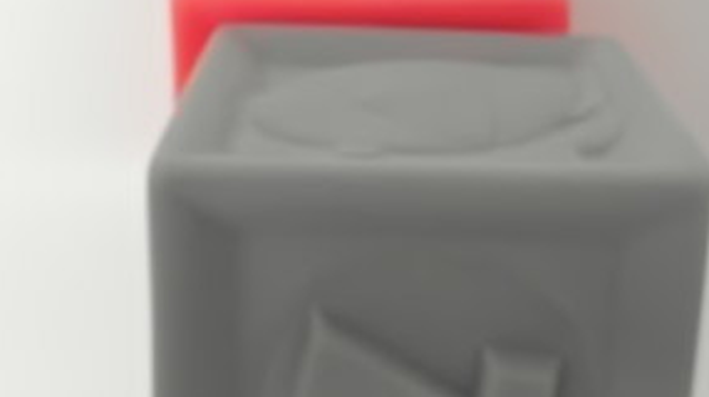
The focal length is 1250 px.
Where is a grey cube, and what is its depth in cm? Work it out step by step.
Location: (427, 241)
Edge pixels: (154, 333), (694, 343)
Size in pixels = sqrt((694 - 154)^2 + (343 - 333)^2) = 540 px
True size: about 5.3 cm
Distance from the camera = focal length * true size / size in pixels = 1250 * 5.3 / 540 = 12.3 cm
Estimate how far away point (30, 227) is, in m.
0.233
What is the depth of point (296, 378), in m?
0.126
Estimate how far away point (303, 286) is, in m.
0.123
